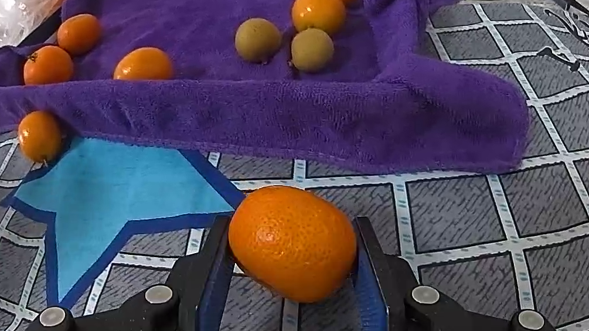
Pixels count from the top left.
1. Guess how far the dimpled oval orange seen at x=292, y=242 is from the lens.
About 9.4 cm.
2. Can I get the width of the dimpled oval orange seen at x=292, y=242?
Probably around 3.7 cm.
